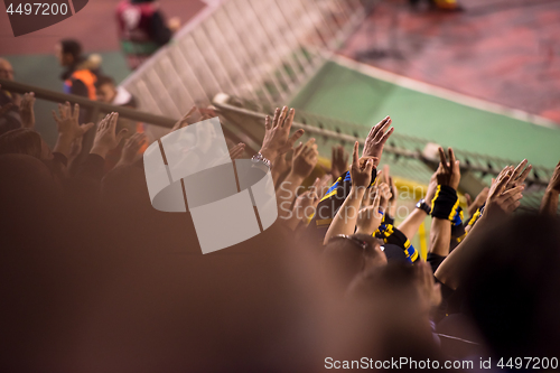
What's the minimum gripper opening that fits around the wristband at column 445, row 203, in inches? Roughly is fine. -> Roughly 3 in.
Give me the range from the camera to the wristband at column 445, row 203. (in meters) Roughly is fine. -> Roughly 1.79 m.
